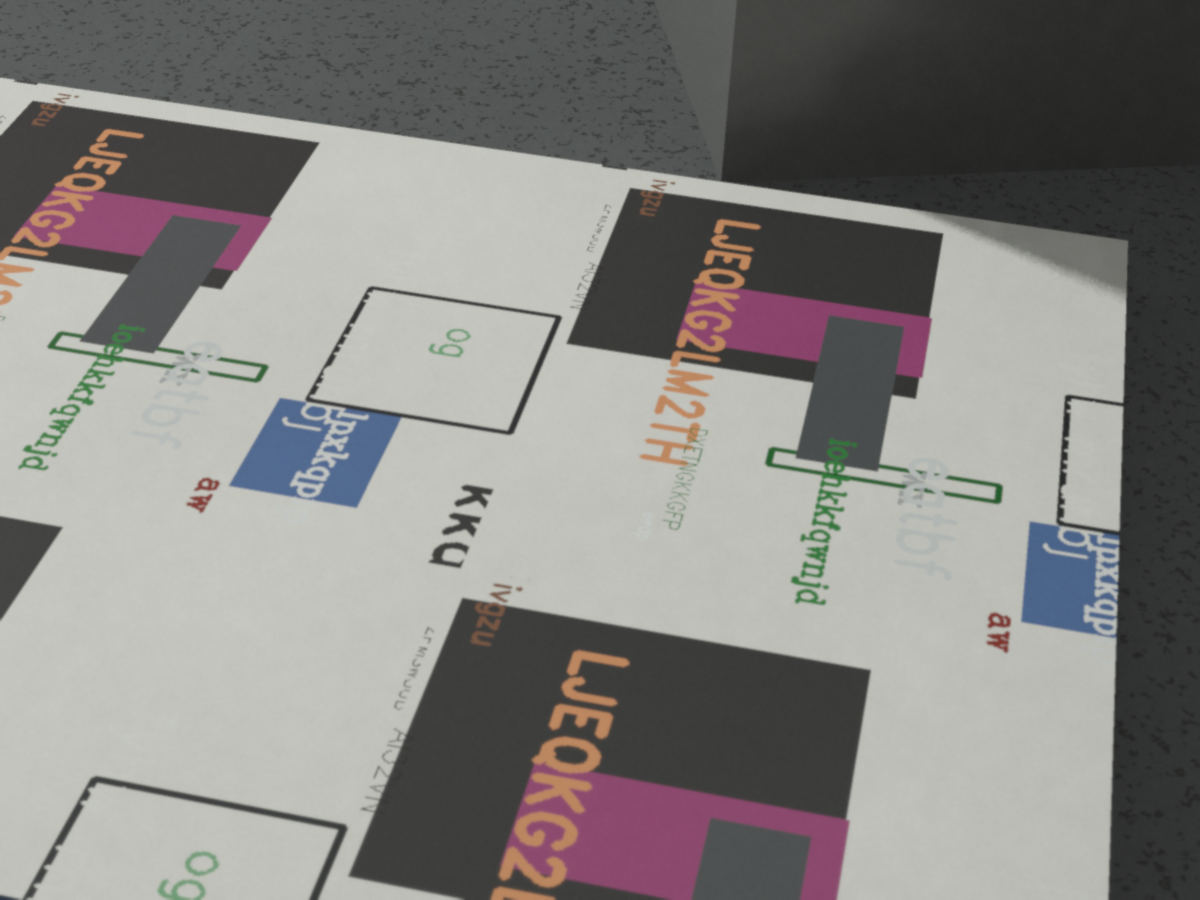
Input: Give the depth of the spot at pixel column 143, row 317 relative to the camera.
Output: About 0.310 metres from the camera.
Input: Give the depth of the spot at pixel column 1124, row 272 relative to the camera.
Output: About 0.331 metres from the camera.
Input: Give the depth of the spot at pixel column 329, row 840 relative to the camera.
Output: About 0.231 metres from the camera.
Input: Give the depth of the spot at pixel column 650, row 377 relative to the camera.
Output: About 0.303 metres from the camera.
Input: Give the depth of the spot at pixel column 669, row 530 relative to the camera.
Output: About 0.276 metres from the camera.
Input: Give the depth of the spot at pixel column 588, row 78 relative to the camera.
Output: About 0.397 metres from the camera.
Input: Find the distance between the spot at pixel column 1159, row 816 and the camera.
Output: I'd estimate 0.252 metres.
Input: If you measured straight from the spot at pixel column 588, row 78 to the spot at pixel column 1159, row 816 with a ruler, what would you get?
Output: 0.197 metres or so.
